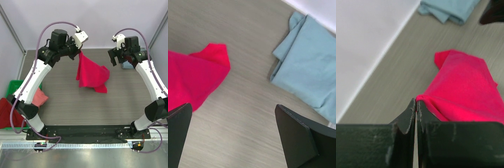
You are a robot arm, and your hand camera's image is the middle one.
Q1. How far sideways must you move the gripper to be aligned with the folded blue-grey t-shirt located at column 315, row 63 in m? Return JSON. Use signs: + is right.
A1. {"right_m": 0.232}

Q2. Along the approach vector, what's the offset from the TCP to the folded blue-grey t-shirt located at column 315, row 63 in m? Return JSON.
A2. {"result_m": 0.242}

